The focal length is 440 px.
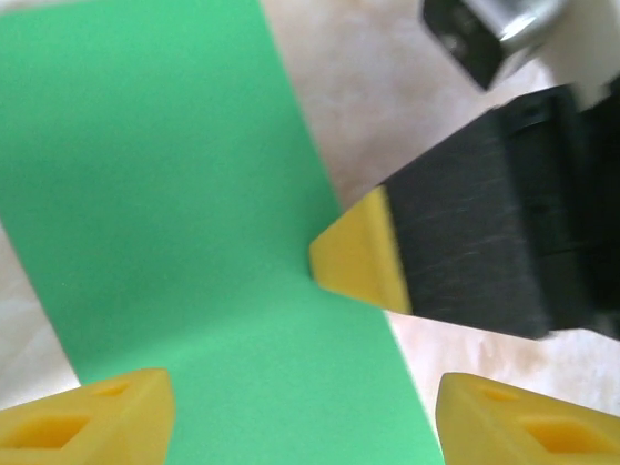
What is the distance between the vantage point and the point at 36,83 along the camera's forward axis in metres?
0.12

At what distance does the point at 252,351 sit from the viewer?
0.15 meters

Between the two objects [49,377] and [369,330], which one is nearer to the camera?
[49,377]

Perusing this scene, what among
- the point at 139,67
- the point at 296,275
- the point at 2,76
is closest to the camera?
the point at 2,76

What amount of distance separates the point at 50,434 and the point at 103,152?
8.6cm

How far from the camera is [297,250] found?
0.17m

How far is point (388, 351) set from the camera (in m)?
0.17

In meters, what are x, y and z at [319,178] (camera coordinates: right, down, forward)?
(0.004, -0.022, 0.174)

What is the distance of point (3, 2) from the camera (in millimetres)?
119

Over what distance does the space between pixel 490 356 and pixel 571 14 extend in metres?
0.17

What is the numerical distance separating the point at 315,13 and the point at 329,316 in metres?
0.12

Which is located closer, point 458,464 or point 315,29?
point 458,464

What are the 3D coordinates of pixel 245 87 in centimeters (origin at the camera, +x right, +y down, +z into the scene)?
(-2.4, -5.3, 15.9)

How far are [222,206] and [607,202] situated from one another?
11.0 cm

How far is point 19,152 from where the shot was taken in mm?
118

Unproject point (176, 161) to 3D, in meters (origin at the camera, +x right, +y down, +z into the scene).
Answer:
(-0.044, -0.023, 0.143)

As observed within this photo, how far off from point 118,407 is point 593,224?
0.10 metres

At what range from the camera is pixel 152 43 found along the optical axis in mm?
142

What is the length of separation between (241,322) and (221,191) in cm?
4.6

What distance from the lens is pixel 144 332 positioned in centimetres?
13.3

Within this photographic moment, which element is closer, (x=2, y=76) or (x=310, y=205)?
(x=2, y=76)

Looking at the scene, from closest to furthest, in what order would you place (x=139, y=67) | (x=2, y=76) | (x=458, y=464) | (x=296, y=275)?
(x=458, y=464) → (x=2, y=76) → (x=139, y=67) → (x=296, y=275)

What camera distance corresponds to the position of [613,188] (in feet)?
0.30
